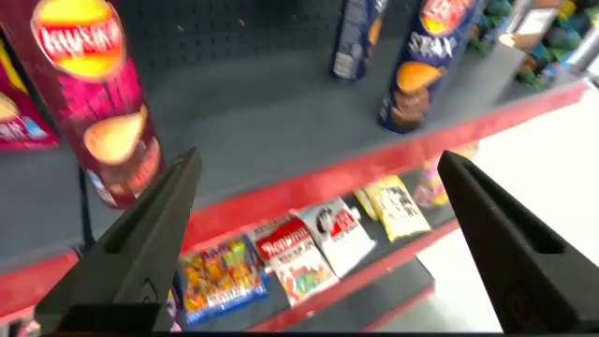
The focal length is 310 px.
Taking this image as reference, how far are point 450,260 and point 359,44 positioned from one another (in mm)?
1283

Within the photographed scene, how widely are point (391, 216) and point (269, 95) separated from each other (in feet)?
1.715

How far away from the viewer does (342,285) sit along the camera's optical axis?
725mm

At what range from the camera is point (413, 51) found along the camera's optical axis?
1.211 ft

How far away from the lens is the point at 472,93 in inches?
20.58

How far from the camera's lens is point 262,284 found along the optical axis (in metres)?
0.666

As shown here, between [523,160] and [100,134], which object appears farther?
[523,160]

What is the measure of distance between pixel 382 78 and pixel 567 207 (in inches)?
75.62

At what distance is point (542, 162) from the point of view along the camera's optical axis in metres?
1.980

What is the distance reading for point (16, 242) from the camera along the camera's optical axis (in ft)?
0.884

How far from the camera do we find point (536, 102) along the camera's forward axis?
1.873 feet

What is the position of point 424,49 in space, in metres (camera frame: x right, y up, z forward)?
(0.145, 0.144, 0.358)

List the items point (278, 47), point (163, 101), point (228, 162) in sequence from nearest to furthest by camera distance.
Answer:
point (228, 162)
point (163, 101)
point (278, 47)

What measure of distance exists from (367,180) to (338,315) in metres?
0.811

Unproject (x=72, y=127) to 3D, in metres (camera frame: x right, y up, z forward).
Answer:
(-0.175, 0.034, 0.236)

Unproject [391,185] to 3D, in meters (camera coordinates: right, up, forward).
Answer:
(0.273, -0.040, 0.918)

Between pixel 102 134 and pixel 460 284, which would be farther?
pixel 460 284

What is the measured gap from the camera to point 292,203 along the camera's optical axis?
0.378 meters

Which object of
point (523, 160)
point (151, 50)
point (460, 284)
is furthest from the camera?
point (523, 160)

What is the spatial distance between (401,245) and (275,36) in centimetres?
58.9

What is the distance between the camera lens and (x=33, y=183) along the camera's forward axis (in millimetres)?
317

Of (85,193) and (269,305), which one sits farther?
(269,305)

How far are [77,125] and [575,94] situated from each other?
2.801 feet
